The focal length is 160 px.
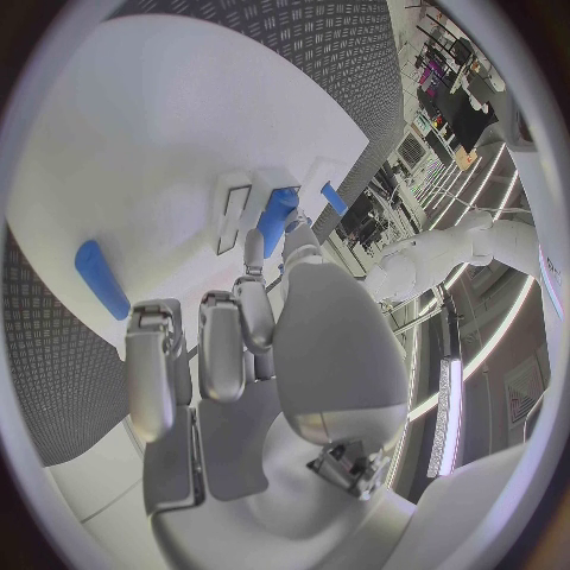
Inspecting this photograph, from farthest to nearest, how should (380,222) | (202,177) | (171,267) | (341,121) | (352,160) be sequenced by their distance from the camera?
(380,222), (352,160), (341,121), (171,267), (202,177)

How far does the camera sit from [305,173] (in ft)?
0.525

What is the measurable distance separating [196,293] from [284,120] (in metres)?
0.161

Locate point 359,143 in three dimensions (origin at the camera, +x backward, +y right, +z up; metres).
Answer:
(-0.199, 0.128, 0.181)

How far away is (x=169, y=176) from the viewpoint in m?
0.063

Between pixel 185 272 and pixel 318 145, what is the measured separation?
0.162 metres

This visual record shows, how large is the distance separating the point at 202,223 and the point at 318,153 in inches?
5.22

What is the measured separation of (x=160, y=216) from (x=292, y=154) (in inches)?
4.38

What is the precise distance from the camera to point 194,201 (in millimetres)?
87

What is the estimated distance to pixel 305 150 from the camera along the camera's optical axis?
130mm

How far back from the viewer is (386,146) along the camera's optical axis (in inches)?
13.13

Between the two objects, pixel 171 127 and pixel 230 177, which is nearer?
pixel 171 127

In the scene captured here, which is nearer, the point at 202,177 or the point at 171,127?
the point at 171,127

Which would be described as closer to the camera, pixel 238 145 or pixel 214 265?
pixel 238 145

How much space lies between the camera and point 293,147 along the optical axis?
0.384 ft

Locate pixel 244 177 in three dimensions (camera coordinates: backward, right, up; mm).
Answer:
(-97, -24, 58)

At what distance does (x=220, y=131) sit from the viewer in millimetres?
67

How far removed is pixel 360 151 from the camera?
22.5 cm

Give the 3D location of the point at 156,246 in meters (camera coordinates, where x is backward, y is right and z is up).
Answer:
(-0.085, -0.080, 0.020)

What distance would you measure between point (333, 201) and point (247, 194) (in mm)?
152

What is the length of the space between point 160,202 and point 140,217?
13 millimetres

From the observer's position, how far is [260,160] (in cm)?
10.4

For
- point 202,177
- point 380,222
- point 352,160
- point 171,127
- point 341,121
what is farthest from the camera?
point 380,222
